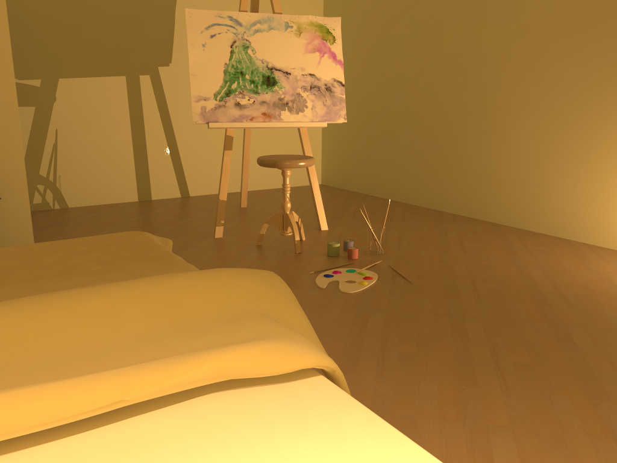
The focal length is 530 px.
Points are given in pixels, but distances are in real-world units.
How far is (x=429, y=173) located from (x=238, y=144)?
74.1 inches

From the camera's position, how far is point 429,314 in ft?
7.41

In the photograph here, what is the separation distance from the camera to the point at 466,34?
402 centimetres

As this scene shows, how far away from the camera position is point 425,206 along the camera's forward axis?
4.59m

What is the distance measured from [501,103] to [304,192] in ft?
6.93

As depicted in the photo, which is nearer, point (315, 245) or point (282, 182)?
point (315, 245)

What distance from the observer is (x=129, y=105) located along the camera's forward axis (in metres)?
4.58

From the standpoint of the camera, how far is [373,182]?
5.12 meters

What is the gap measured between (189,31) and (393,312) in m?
2.24

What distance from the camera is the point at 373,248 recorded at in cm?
313

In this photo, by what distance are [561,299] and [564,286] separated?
208 millimetres

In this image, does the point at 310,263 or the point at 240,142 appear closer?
the point at 310,263

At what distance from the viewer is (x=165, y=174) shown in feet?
16.0

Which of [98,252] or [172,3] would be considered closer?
[98,252]

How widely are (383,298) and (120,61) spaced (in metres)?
3.28

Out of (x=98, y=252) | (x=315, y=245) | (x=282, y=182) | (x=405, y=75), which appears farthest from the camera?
(x=282, y=182)

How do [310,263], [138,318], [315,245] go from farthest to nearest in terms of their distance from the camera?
[315,245] > [310,263] > [138,318]

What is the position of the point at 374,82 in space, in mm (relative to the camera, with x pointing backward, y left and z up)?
(-4933, -609, 1371)

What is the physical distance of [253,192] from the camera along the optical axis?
17.3 feet

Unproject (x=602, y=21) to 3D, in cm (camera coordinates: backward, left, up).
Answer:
(-319, -175, 125)

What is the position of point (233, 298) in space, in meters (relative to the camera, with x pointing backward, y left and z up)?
(-1.20, 0.17, -0.15)

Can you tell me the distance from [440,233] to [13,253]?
274 cm

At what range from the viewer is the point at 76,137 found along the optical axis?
4399 mm
